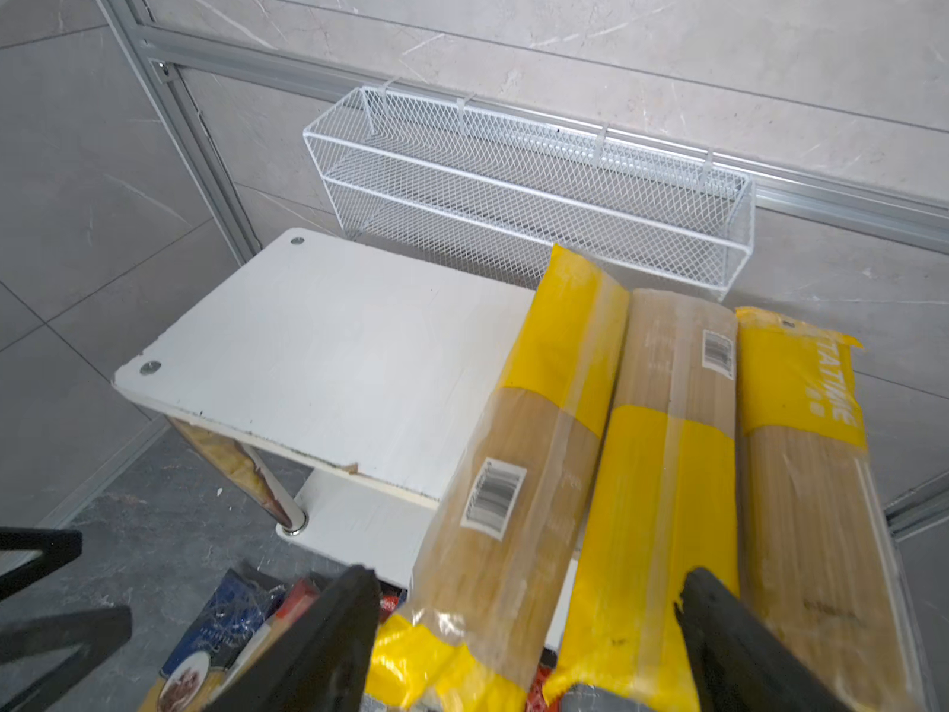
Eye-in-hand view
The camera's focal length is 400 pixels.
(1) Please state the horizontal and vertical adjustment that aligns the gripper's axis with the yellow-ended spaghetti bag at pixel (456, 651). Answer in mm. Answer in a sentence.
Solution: The gripper should go 30 mm to the left and 96 mm down.
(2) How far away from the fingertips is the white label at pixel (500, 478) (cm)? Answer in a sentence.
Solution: The separation between the fingertips and the white label at pixel (500, 478) measures 12.2 cm.
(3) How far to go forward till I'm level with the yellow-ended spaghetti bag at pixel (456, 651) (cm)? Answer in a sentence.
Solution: In the gripper's forward direction, the gap from the tips to the yellow-ended spaghetti bag at pixel (456, 651) measures 3.9 cm.
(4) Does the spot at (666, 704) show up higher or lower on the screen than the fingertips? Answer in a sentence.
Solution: In the photo, the spot at (666, 704) appears lower than the fingertips.
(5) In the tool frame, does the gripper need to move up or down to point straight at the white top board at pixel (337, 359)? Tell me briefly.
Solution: Move the gripper down.
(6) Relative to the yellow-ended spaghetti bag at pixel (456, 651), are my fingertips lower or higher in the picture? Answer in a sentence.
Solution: In the picture, the fingertips appear higher than the yellow-ended spaghetti bag at pixel (456, 651).
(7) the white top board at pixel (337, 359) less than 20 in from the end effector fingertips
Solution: yes
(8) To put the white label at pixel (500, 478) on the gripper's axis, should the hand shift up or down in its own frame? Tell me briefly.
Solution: It's down in the gripper's frame.
